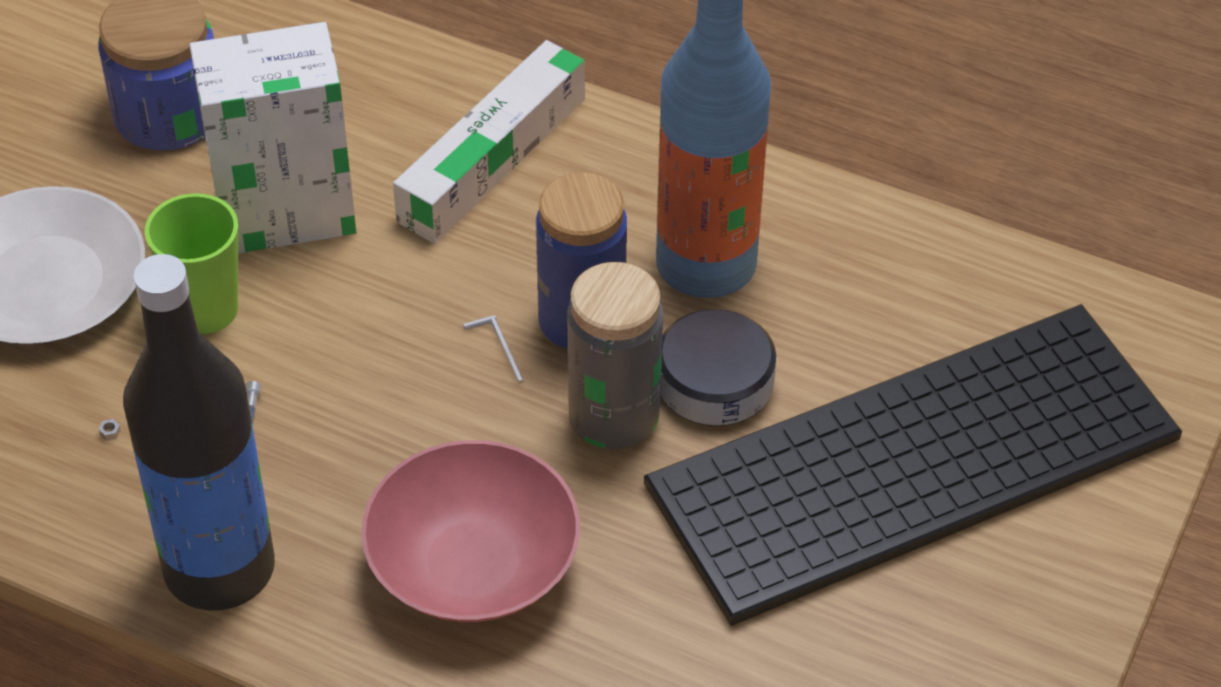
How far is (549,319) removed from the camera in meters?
1.801

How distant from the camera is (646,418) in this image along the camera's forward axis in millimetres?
1745

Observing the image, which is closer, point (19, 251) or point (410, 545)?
point (410, 545)

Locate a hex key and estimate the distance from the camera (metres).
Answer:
[501, 341], 1.820 metres

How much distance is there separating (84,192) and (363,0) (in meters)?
1.221

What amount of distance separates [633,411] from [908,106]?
1.313 m

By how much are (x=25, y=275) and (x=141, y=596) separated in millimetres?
304

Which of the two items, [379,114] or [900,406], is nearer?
[900,406]

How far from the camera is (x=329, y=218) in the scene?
1.870 metres

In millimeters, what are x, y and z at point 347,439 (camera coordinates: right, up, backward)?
(-185, -68, -1768)

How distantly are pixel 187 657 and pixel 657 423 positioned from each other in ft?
1.198

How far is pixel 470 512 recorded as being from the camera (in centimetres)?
172.3

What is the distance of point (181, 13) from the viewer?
74.60 inches

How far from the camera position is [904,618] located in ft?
5.499

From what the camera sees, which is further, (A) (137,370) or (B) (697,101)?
(B) (697,101)

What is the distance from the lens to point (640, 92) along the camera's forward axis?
296.7 centimetres

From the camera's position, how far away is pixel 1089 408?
69.60 inches

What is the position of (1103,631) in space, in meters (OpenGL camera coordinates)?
(0.328, -0.192, -1.671)
